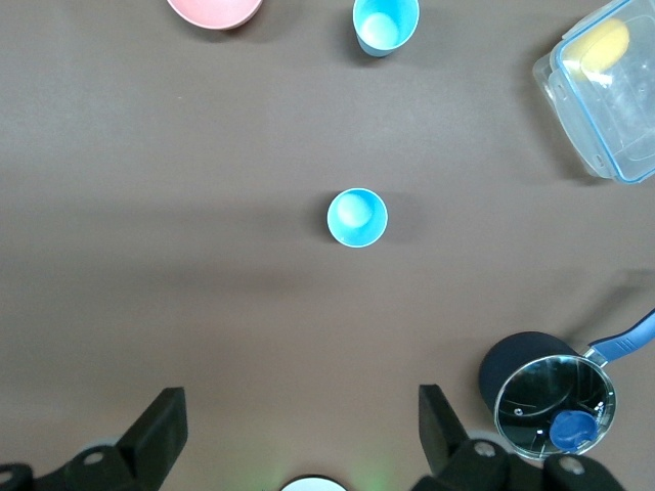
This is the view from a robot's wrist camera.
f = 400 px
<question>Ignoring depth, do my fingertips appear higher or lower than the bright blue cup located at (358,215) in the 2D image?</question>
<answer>lower</answer>
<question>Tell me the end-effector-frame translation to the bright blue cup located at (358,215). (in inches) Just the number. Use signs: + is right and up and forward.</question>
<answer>2.2, 2.3, 16.5</answer>
